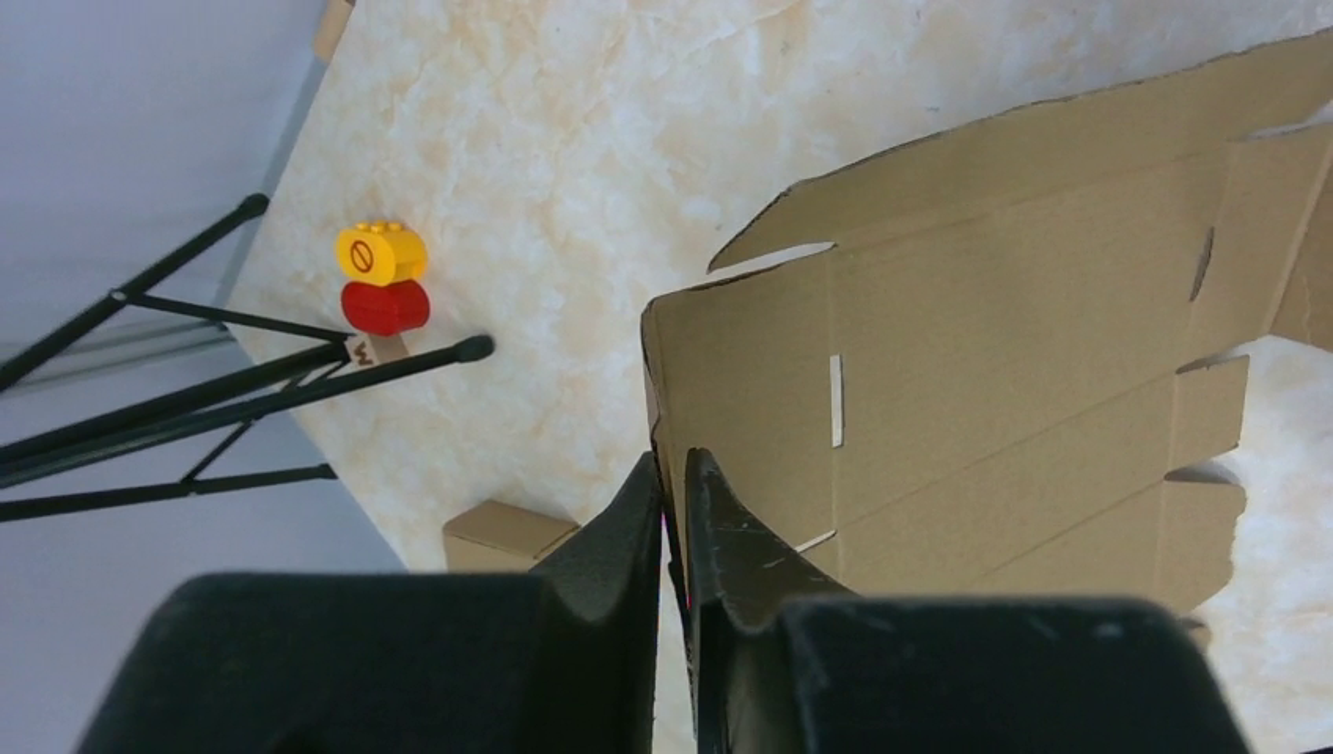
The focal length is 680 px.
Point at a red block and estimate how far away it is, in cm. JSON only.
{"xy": [385, 310], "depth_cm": 50.3}
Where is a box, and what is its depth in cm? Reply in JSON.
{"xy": [502, 538], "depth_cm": 50.0}
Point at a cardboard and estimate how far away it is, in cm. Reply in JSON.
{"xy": [1085, 239], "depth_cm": 22.4}
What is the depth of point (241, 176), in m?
0.584
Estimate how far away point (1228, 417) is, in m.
0.297
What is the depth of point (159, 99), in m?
0.477
